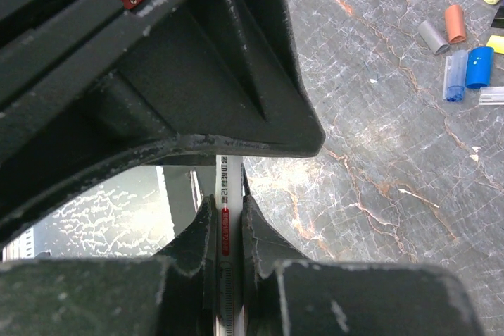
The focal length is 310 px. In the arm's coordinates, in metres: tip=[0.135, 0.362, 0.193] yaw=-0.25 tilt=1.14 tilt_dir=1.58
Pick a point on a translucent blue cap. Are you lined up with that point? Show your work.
Translucent blue cap: at (455, 71)
Where the gripper would land, going straight down: (324, 213)
Error right in the picture ~ 0.121 m
Error up in the picture ~ 0.117 m
Picture right, in the arm's axes = (cos(yaw), sin(yaw)) = (cos(-0.25), sin(-0.25)) = (0.969, -0.247)
Picture up, in the arm's axes = (-sin(yaw), cos(yaw)) = (0.247, 0.969)
Move = error right * picture right + error up * picture up = 0.121 * (0.969, -0.247) + 0.117 * (0.247, 0.969) = (0.146, 0.083) m
Target = tip + move = (0.135, 0.362) + (0.146, 0.083) = (0.281, 0.445) m
Distance to move = sqrt(0.146**2 + 0.083**2) = 0.168 m
Lined up (within 0.02 m)? 0.168 >= 0.02, so no
